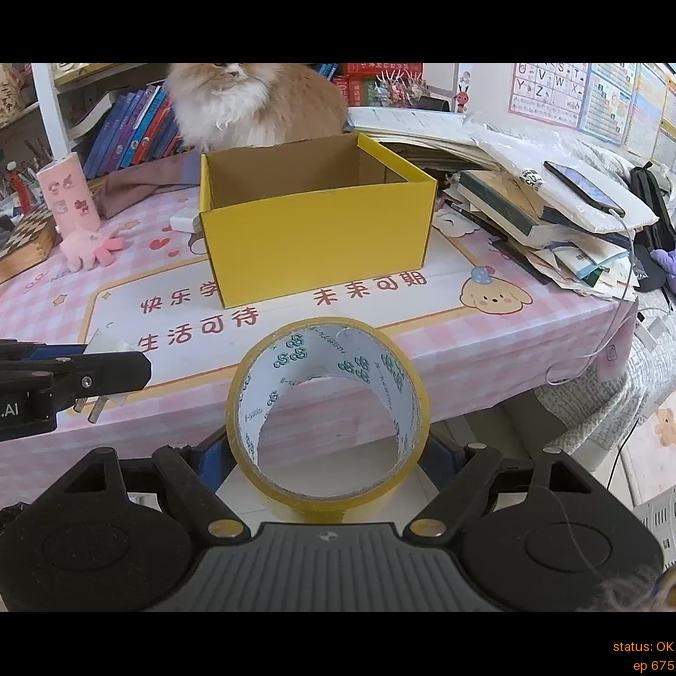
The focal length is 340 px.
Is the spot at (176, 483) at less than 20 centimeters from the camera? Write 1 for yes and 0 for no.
1

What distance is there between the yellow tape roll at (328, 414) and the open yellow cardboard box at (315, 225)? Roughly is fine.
18 centimeters

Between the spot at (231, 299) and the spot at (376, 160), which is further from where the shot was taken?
The spot at (376, 160)

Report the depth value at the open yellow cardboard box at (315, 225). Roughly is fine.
32 centimeters

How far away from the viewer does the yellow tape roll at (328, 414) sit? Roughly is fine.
33 centimeters

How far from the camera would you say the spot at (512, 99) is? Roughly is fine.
97 centimeters

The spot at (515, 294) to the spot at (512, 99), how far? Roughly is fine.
115 centimeters

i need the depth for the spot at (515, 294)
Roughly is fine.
39 centimeters

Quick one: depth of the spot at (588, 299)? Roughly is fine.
39 centimeters

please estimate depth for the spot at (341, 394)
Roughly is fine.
32 centimeters

